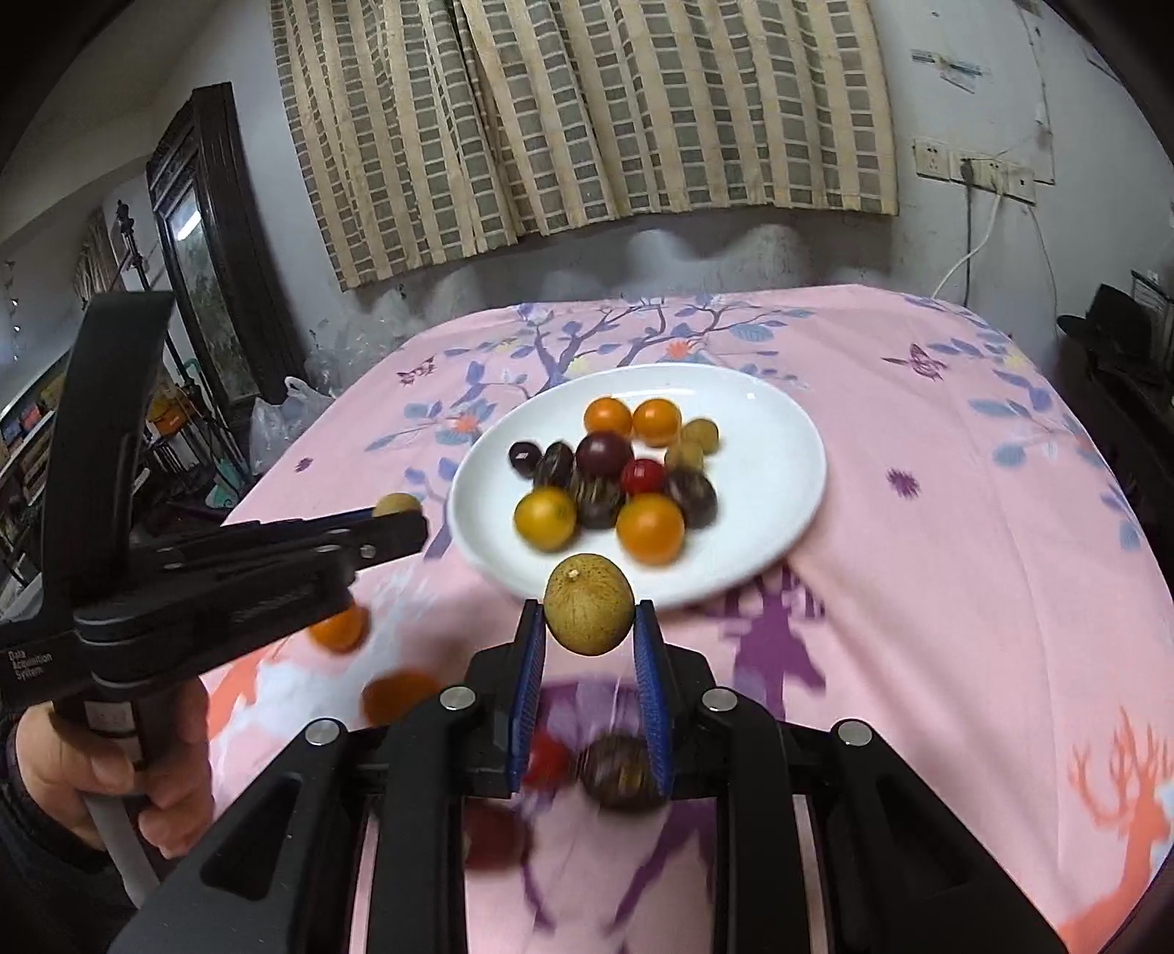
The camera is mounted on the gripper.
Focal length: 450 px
[request] To get to the white oval plate at <768, 468> in this view, which way must the yellow fruit at <588, 604> slide, left or right?
[reply] right
[request] Which way does the yellow fruit at <588, 604> need to move relative to the camera to reach the white oval plate at <768, 468>, farther or closer?
[reply] farther
[request] Considering the location of the white oval plate at <768, 468>, what displacement along the camera's left/right, up/down and forward/back would the dark round fruit at <601, 455> need to reach it? Give it in cm.
[reply] 11.5 to the right / 0.8 down / 0.5 back
[request] Suppose the yellow fruit at <588, 604> doesn't move. Would the red tomato at <642, 475> have to travel farther from the camera or closer to the camera to reach it?
[reply] closer
[request] Considering only width, is the yellow fruit at <588, 604> narrow enough to pass between fingers opened to 5cm?
[reply] yes
[request] With an aperture of 2cm, is the gripper wide enough for the dark round fruit at <601, 455>?
[reply] no
